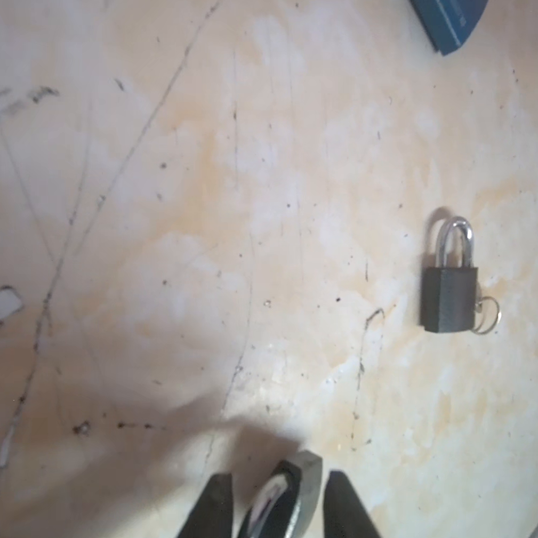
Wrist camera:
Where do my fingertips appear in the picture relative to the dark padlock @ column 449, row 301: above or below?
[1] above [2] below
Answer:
2
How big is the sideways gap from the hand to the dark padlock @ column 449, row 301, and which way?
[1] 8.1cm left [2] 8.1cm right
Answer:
2
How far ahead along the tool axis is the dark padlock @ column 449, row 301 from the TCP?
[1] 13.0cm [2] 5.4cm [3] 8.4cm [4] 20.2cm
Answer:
3
